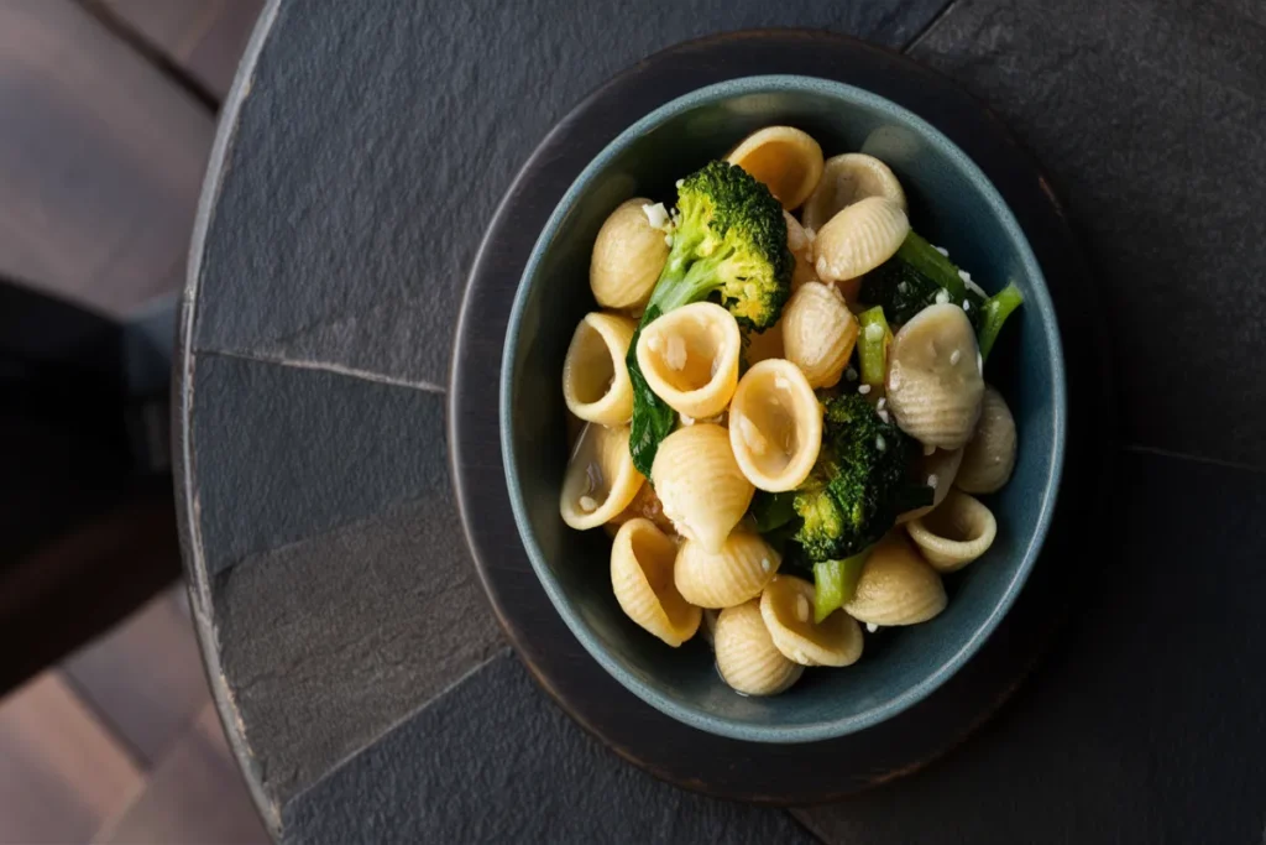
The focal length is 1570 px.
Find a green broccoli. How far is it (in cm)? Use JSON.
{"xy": [706, 267], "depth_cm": 39.9}
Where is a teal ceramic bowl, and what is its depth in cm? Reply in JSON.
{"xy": [1011, 370], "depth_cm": 41.6}
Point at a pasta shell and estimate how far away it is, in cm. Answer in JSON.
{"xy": [936, 377], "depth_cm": 39.0}
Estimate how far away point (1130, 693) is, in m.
0.450
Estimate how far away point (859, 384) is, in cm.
40.1
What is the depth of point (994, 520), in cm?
41.1
